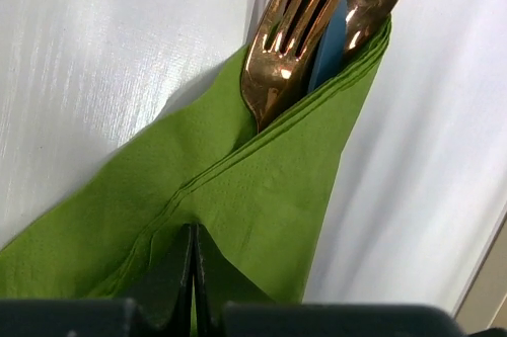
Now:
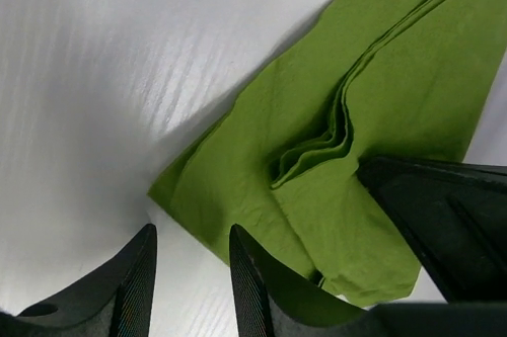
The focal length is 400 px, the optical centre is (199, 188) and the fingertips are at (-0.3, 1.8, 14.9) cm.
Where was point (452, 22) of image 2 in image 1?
[259, 177]
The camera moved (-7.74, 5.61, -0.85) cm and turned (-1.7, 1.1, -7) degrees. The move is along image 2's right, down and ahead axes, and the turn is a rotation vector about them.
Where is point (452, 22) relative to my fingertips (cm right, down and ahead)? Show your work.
Same point in image 1: (259, 177)
Lens distortion: small
With the camera's turn undone = (259, 177) rotated by (1.7, -1.1, 7) degrees = (253, 172)
Parallax in x = 253 - 452 = -199 px
Pixels from centre = 253 - 199 = 54 px
Depth = (focal length × move right - pixels from centre × move ahead) / parallax = (400 × (-7.74) - 54 × (-0.85)) / (-199) = (-3096 - (-45.9)) / (-199) = -3050.1 / (-199) = 15.3 cm
Right of the camera ≈ 9.8 cm
Down from the camera ≈ -6.5 cm
From the fingertips = (right, down, depth) - fingertips = (9.8, -6.5, 15.3) - (-0.3, 1.8, 14.9) = (10.1, -8.3, 0.4) cm
Between the fingers? no
